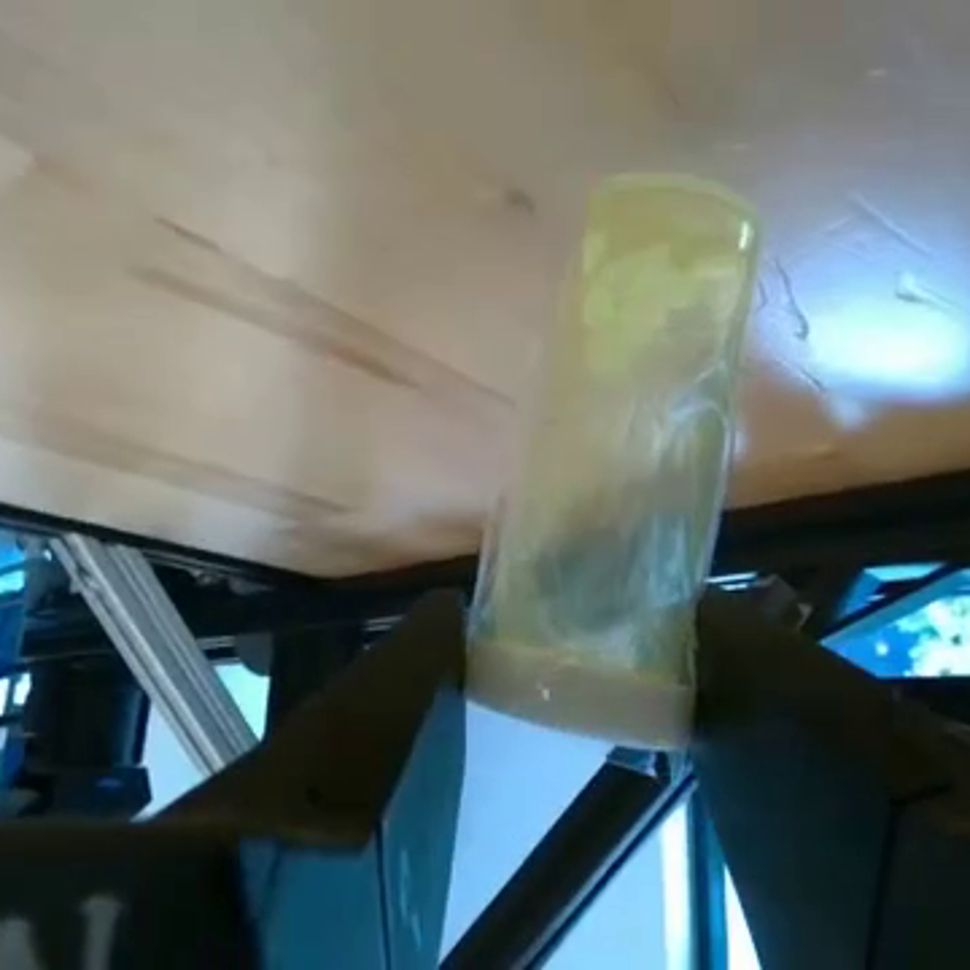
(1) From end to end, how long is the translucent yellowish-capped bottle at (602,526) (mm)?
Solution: 69 mm
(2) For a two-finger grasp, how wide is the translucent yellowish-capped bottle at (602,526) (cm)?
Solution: 2.6 cm
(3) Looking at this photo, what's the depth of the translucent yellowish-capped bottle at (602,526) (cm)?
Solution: 10.7 cm
